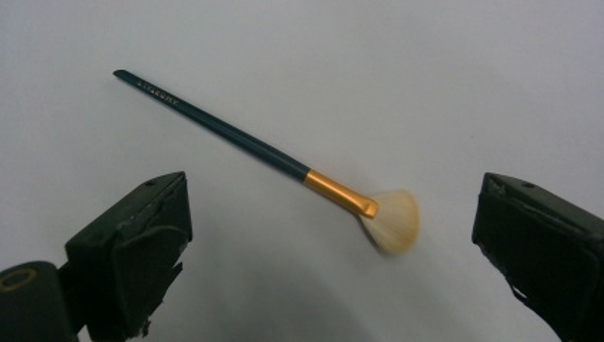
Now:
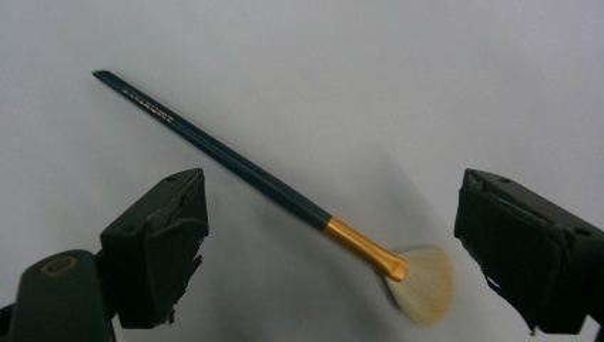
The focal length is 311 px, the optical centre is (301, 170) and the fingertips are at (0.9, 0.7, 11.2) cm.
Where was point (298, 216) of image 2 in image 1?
[283, 172]
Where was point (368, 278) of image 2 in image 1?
[347, 221]
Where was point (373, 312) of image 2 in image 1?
[354, 249]
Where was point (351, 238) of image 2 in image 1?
[328, 185]
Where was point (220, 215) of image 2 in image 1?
[222, 182]
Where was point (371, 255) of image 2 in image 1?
[345, 198]
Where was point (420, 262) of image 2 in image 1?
[390, 202]
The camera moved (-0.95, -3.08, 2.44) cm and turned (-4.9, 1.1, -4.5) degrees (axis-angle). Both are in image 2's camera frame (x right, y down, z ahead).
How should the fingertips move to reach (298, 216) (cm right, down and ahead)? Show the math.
Same point in image 1: (283, 172)
Lens distortion: small
Corrected for the turn = (283, 172) rotated by (4.9, -1.1, 4.5) degrees = (278, 144)
Shift in y = 144 - 216 = -72 px
Pixels from centre = 144 - 170 = -26 px
Depth = (focal length * move down - pixels from centre * move ahead) / shift = (311 * (-3.08) - (-26) * 2.44) / (-72) = (-957.88 - (-63.44)) / (-72) = -894.44 / (-72) = 12.4 cm
Right of the camera = (x - centre x) * depth / focal length = (298 - 301) * 12.4 / 311 = -0.1 cm
Down from the camera = (y - centre y) * depth / focal length = (216 - 170) * 12.4 / 311 = 1.8 cm
Offset = (right, down, depth) - fingertips = (-0.1, 1.8, 12.4) - (0.9, 0.7, 11.2) = (-1.0, 1.1, 1.2) cm
Would closing now pinch that exact spot? maybe
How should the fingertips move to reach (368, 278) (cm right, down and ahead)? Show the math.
Same point in image 1: (347, 221)
Lens distortion: small
Corrected for the turn = (347, 221) rotated by (4.9, -1.1, 4.5) degrees = (337, 197)
Shift in y = 197 - 278 = -81 px
Pixels from centre = 197 - 170 = 27 px
Depth = (focal length * move down - pixels from centre * move ahead) / shift = (311 * (-3.08) - 27 * 2.44) / (-81) = (-957.88 - 65.88) / (-81) = -1023.76 / (-81) = 12.6 cm
Right of the camera = (x - centre x) * depth / focal length = (368 - 301) * 12.6 / 311 = 2.7 cm
Down from the camera = (y - centre y) * depth / focal length = (278 - 170) * 12.6 / 311 = 4.4 cm
Offset = (right, down, depth) - fingertips = (2.7, 4.4, 12.6) - (0.9, 0.7, 11.2) = (1.8, 3.7, 1.4) cm
Would closing now pinch that exact spot? no
